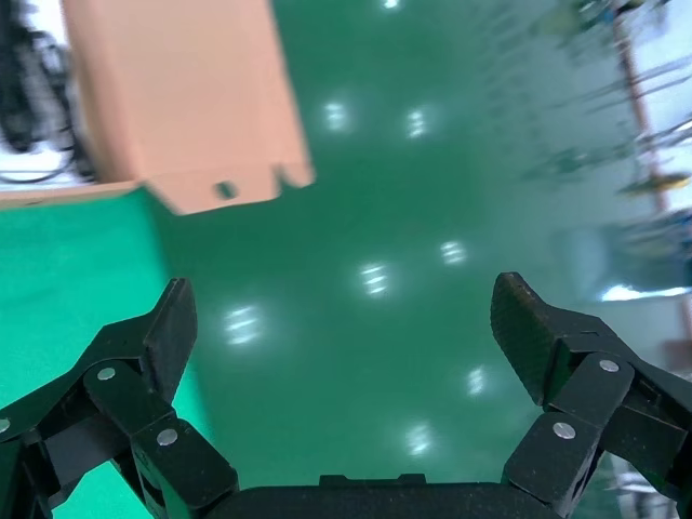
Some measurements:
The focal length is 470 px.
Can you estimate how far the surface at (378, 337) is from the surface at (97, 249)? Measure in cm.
roughly 48.3 centimetres
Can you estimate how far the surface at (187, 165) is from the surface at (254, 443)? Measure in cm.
roughly 34.1 centimetres
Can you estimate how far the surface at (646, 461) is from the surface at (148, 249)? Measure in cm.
roughly 48.8 centimetres
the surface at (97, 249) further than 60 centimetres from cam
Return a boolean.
false
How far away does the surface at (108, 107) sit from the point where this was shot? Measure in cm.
roughly 44.9 centimetres
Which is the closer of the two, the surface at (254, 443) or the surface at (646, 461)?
the surface at (646, 461)
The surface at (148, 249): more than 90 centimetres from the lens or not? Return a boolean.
false
